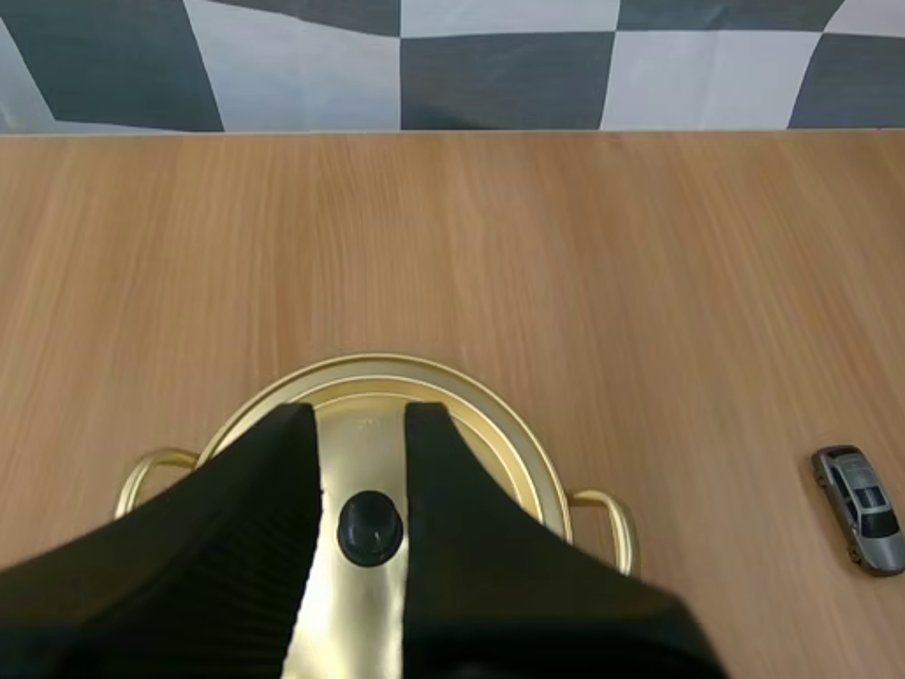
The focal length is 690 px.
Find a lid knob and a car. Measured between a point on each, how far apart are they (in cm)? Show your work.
Lid knob: at (368, 526), depth: about 28.7 cm
Car: at (863, 509), depth: about 36.1 cm
Offset across the image: about 25.7 cm
Depth offset = 36.1 - 28.7 = 7.4 cm
Straight-line distance = sqrt(offset across the image^2 + depth offset^2) = sqrt(25.7^2 + 7.4^2) = 26.7 cm
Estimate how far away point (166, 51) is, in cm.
53.5
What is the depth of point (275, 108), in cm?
56.4
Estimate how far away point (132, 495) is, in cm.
27.5
